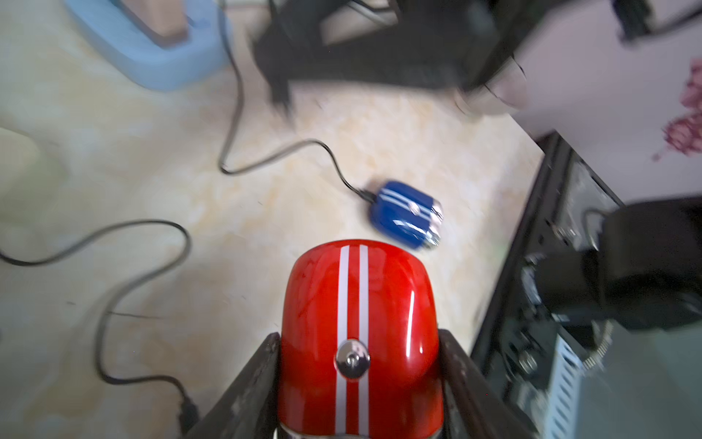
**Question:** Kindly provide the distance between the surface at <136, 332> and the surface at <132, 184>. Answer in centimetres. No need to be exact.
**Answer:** about 10 centimetres

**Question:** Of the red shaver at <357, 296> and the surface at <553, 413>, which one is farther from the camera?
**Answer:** the surface at <553, 413>

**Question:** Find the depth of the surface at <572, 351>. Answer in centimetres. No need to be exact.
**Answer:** about 28 centimetres

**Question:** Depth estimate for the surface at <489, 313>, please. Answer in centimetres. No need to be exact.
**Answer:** about 27 centimetres

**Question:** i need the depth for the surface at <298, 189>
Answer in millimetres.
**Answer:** about 231 millimetres

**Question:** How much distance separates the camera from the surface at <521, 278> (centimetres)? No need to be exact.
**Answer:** about 29 centimetres

